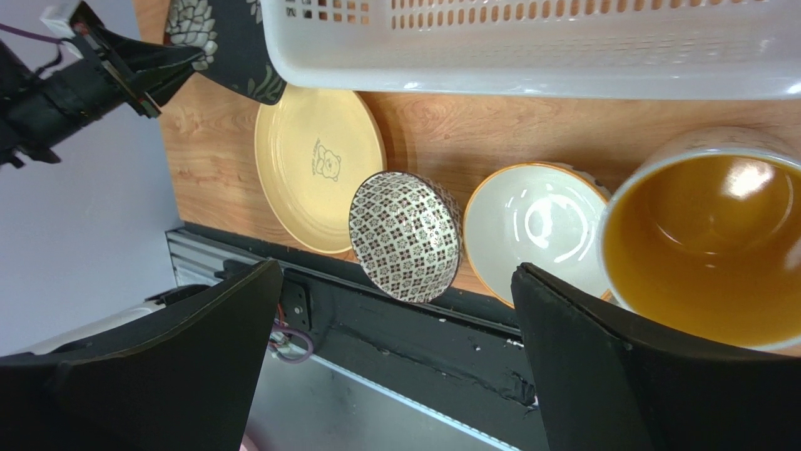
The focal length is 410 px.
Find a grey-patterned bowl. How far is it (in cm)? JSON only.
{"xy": [407, 235], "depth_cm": 33.0}
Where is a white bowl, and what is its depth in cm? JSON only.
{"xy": [535, 226], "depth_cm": 30.9}
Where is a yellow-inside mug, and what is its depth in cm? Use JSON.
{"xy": [714, 245], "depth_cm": 25.3}
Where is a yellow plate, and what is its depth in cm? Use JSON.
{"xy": [315, 160], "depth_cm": 46.9}
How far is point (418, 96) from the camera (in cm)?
36.5
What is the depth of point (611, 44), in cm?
25.9
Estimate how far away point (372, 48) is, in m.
0.352
